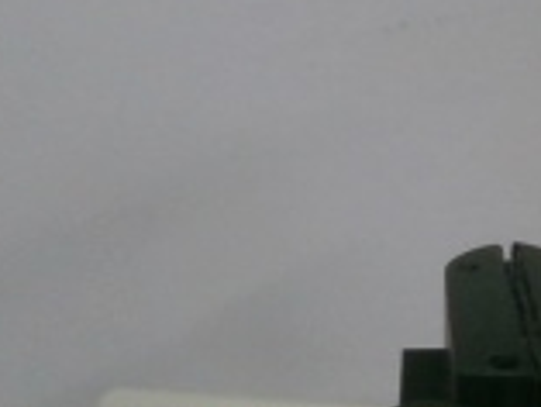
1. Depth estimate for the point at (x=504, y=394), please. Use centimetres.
7.4
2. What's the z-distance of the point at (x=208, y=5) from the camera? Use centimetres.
27.8
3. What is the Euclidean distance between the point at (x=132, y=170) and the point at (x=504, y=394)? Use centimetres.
16.7
